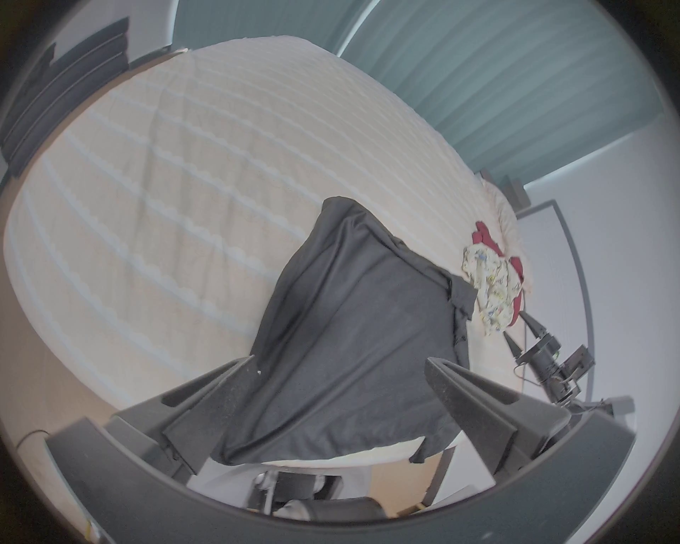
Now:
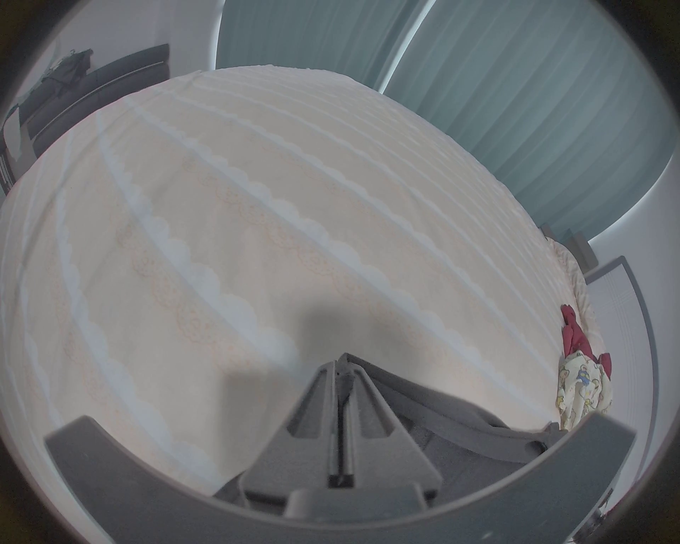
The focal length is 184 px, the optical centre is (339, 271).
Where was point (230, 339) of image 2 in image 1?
[303, 195]
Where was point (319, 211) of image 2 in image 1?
[319, 158]
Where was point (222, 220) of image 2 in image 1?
[286, 160]
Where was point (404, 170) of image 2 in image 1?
[354, 134]
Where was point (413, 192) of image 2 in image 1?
[358, 147]
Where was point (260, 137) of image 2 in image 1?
[282, 120]
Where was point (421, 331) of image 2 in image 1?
[361, 199]
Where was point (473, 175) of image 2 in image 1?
[407, 130]
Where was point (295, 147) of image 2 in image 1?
[300, 126]
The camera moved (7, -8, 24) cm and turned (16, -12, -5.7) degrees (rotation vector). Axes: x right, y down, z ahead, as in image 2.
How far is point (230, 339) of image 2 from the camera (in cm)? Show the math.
Same point in image 1: (303, 195)
Lens distortion: too large to triangulate
Depth by eye ≈ 8.4 cm
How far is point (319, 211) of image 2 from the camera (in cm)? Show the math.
Same point in image 1: (319, 158)
Lens distortion: too large to triangulate
Depth by eye ≈ 14.3 cm
